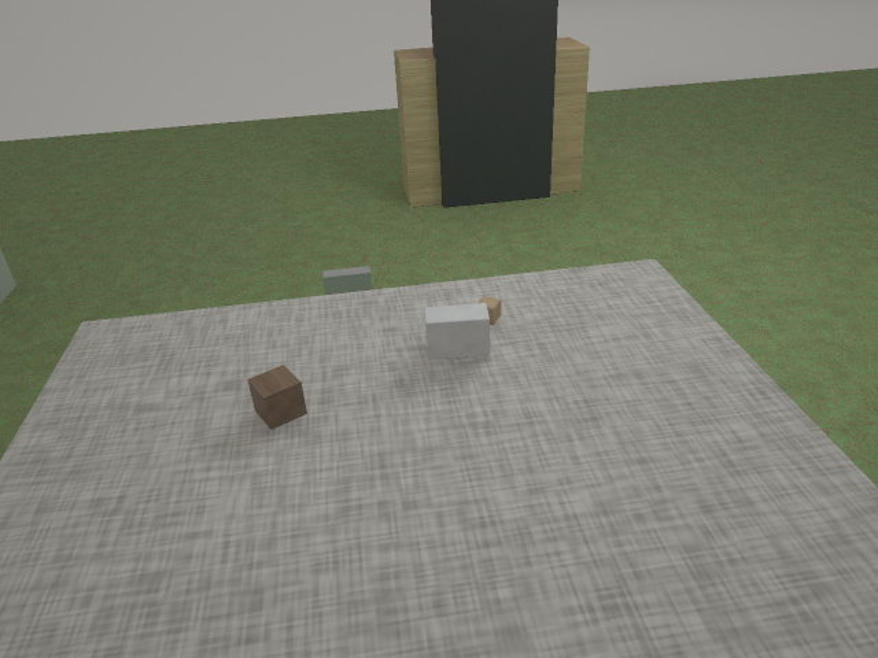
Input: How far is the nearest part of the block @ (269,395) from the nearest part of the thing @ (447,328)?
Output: Roughly 15.4 cm.
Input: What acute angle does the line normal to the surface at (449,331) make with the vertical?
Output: Roughly 90 deg.
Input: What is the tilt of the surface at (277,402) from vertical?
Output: Roughly 0 deg.
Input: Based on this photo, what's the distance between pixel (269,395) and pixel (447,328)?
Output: Roughly 21.0 cm.
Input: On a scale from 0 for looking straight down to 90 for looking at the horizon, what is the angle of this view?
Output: Roughly 58 deg.
